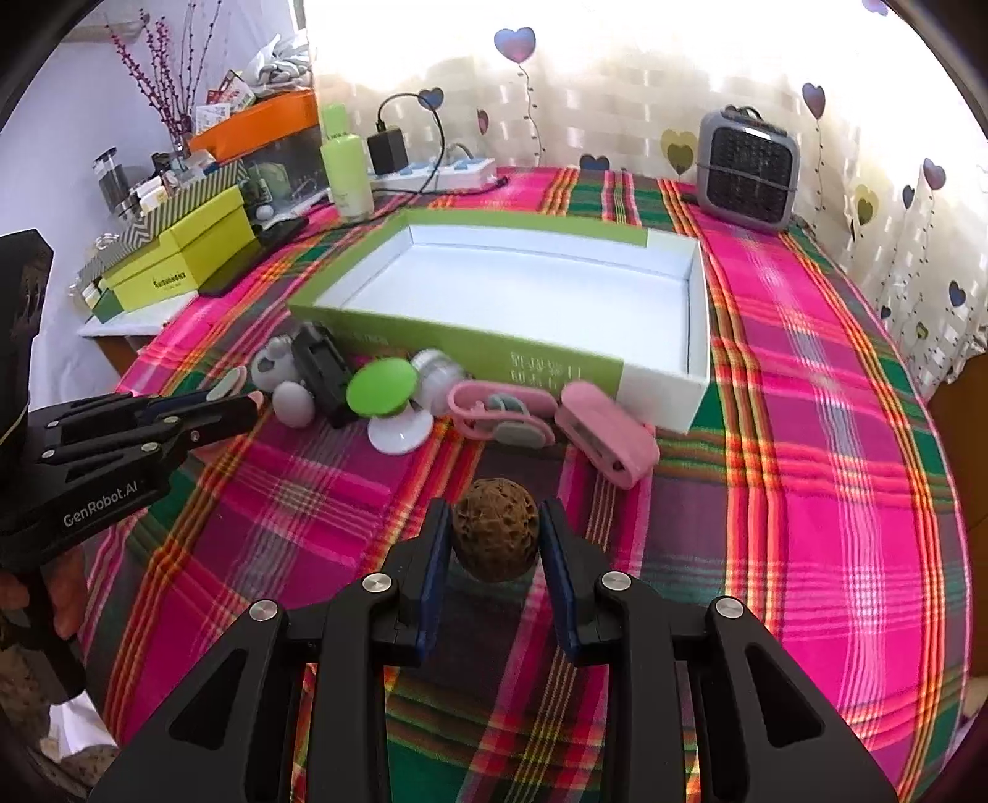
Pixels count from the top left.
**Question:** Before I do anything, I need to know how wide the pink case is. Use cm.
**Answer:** 2.5 centimetres

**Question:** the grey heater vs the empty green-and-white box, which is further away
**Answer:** the grey heater

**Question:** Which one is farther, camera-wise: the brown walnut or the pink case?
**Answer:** the pink case

